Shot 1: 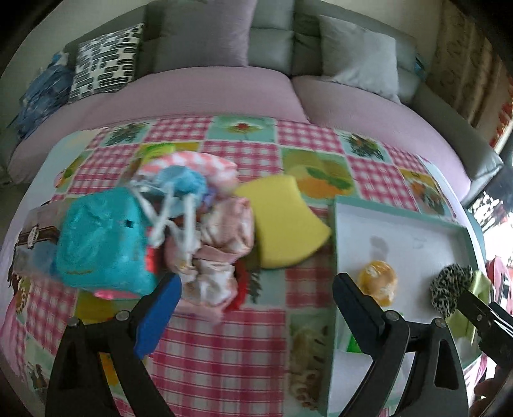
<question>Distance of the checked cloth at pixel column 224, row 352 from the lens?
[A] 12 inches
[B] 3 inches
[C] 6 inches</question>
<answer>C</answer>
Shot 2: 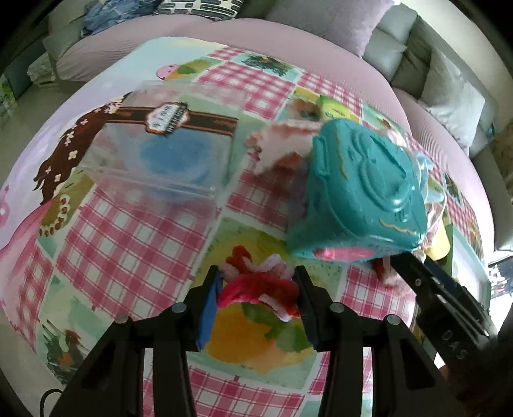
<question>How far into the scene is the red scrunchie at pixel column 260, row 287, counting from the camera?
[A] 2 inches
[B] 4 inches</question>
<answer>B</answer>
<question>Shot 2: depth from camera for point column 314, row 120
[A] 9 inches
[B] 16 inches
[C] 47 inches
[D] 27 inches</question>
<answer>A</answer>
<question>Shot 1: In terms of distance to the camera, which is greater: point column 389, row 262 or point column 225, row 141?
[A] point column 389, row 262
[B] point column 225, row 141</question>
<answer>B</answer>
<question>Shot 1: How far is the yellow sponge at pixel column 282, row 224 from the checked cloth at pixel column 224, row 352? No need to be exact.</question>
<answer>5 inches</answer>
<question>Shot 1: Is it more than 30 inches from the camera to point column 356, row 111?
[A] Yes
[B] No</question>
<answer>B</answer>
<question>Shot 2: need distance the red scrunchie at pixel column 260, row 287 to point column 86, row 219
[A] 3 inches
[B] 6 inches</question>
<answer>B</answer>
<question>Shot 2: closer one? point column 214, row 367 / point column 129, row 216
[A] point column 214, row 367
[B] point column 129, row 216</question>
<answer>A</answer>
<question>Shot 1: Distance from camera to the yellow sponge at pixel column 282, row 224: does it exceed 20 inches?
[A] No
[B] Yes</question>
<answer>A</answer>
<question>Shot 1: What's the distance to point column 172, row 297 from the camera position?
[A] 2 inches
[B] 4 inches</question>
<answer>B</answer>
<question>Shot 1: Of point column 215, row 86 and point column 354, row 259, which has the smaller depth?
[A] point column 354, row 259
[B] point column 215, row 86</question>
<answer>A</answer>
